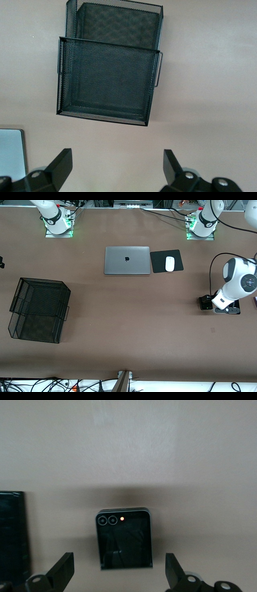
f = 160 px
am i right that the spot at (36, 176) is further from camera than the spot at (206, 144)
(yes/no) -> No.
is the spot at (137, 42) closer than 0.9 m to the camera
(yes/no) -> Yes.
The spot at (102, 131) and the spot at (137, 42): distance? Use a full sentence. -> The spot at (102, 131) and the spot at (137, 42) sit about 0.341 m from each other.
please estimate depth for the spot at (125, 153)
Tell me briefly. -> The camera depth at the spot at (125, 153) is 0.596 m.
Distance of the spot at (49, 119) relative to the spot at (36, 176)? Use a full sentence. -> Taking depth into account, the spot at (36, 176) and the spot at (49, 119) are 0.526 m apart.
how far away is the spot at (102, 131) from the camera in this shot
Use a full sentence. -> In camera coordinates, the spot at (102, 131) has a depth of 0.579 m.
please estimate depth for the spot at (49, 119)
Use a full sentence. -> The camera sees the spot at (49, 119) at a depth of 0.573 m.
